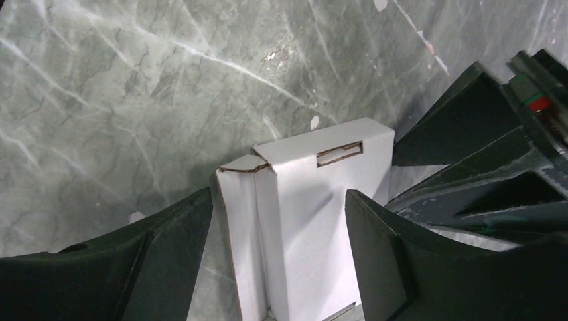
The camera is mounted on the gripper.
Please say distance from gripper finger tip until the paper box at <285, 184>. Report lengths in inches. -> around 0.4 in
